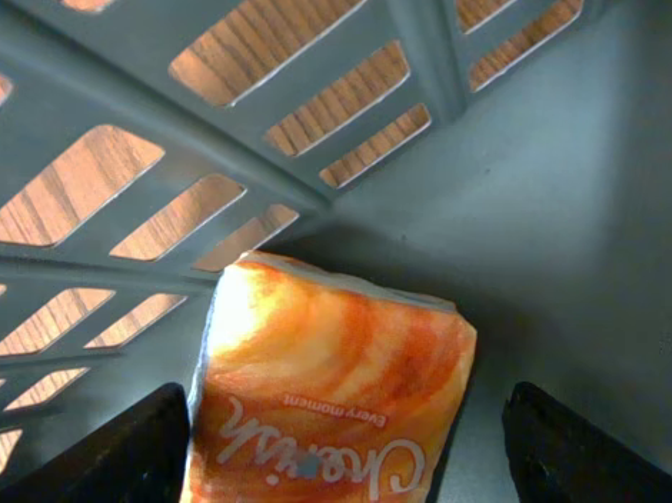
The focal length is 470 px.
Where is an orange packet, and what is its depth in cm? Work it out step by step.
Pixel: (336, 359)
Edge pixels: (197, 370), (448, 428)
Size in pixels = √((448 - 197)² + (428 - 370)²) = 258 px
Real size ≈ 5.1 cm
Depth = focal length × real size / size in pixels = 470 × 5.1 / 258 = 9.3 cm
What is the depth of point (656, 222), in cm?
10.3
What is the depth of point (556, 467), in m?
0.072
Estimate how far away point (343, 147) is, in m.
0.091
